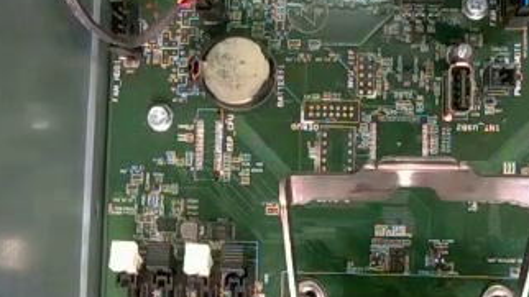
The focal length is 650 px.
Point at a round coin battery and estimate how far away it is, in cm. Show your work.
Location: (235, 71)
Opposite edges: (214, 41), (259, 102)
Span in pixels = √((259 - 214)² + (102 - 41)²) = 76 px
Actual span ≈ 2.3 cm
Depth = focal length × actual span / span in pixels = 650 × 2.3 / 76 = 19.7 cm
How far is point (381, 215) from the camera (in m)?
0.193
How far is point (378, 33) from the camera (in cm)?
19.7
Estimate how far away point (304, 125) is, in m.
0.196
